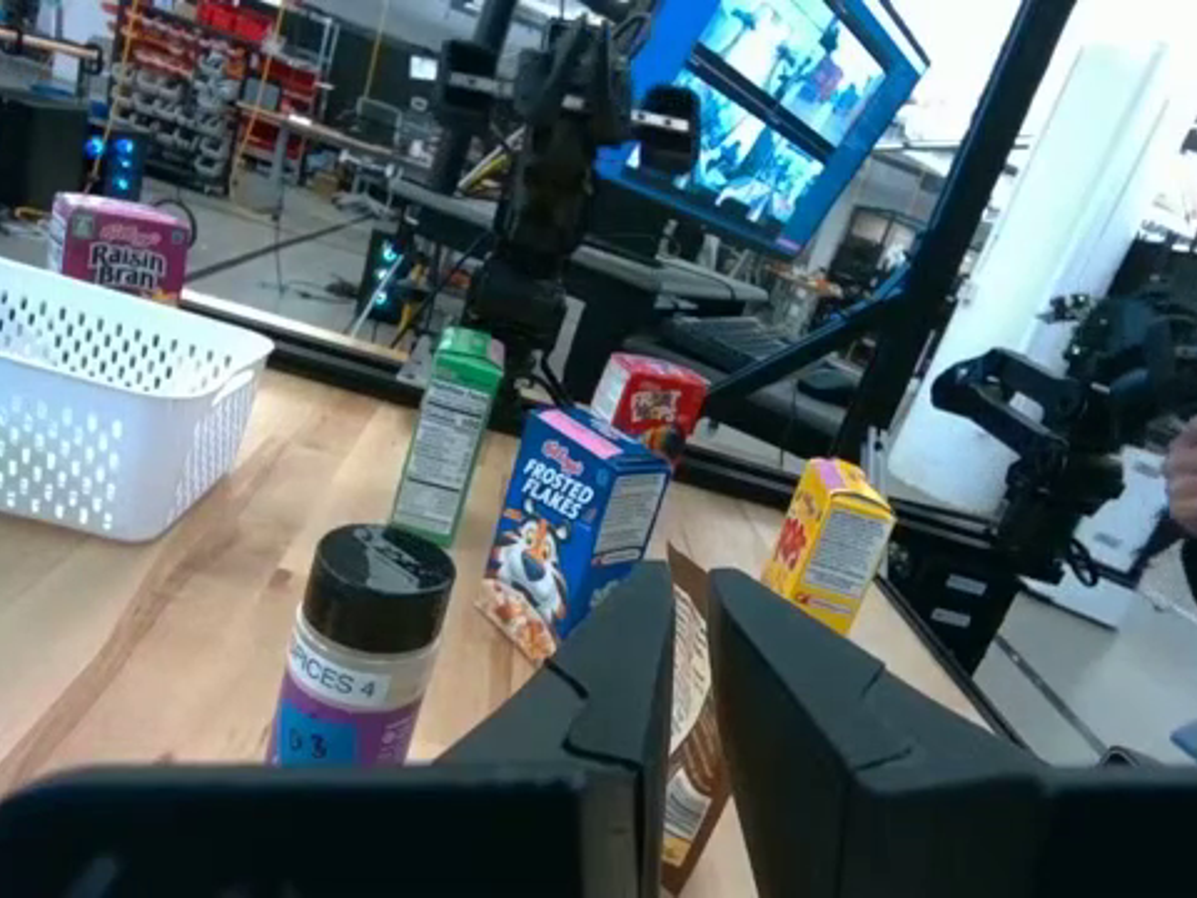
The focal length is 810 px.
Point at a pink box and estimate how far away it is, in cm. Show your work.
Pixel: (115, 245)
Edge pixels: (108, 285), (129, 203)
Span in the image = √((129 - 108)² + (285 - 203)²) = 85 px
Real span ≈ 5.2 cm
Depth = focal length × real span / span in the image = 810 × 5.2 / 85 = 49.6 cm
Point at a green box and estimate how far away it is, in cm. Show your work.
Pixel: (470, 357)
Edge pixels: (418, 425), (480, 444)
Span in the image = √((480 - 418)² + (444 - 425)²) = 65 px
Real span ≈ 3.6 cm
Depth = focal length × real span / span in the image = 810 × 3.6 / 65 = 44.9 cm
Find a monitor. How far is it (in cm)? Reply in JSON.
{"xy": [801, 71], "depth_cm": 99.1}
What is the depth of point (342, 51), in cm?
379.4
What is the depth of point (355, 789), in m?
0.035
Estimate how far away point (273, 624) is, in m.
0.372
